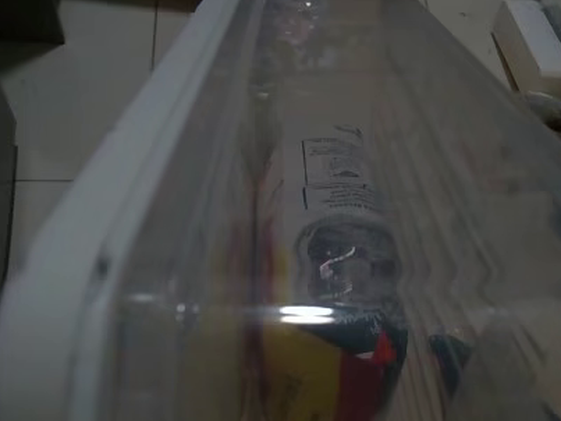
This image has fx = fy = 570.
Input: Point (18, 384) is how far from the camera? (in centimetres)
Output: Depth: 9.4 centimetres.
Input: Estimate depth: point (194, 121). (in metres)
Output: Point (194, 121) sits about 0.115 metres away.
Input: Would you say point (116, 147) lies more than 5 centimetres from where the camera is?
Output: yes
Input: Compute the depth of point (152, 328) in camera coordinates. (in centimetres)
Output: Its depth is about 10.8 centimetres.
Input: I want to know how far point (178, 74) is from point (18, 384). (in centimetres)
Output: It's about 7.6 centimetres.
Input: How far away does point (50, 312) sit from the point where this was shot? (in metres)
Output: I'd estimate 0.081 metres.
